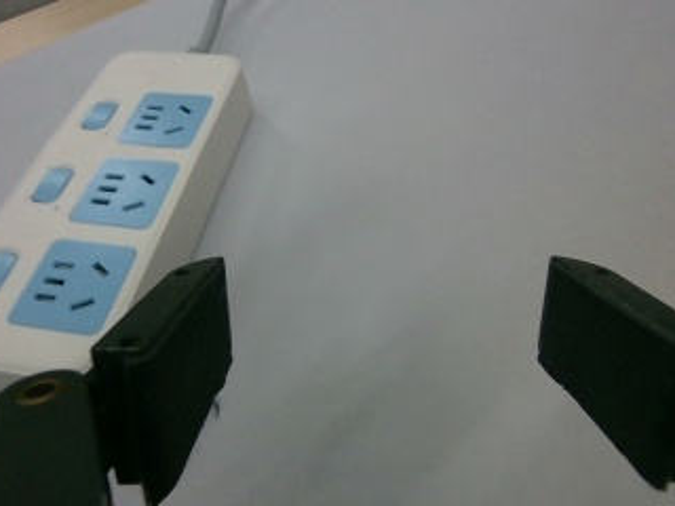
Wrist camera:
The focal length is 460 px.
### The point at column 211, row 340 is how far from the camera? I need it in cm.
8.8 cm.

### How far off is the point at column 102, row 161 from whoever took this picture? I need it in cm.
19.2 cm.

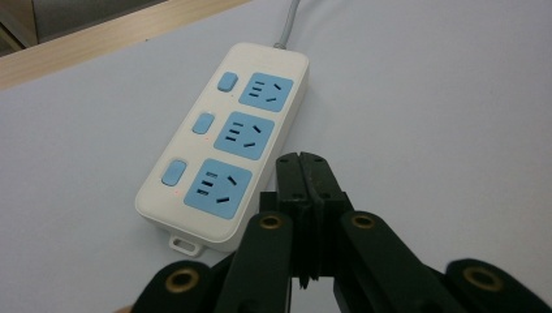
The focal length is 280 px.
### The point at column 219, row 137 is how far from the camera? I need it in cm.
19.7 cm.

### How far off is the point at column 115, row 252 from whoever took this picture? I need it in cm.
19.0 cm.

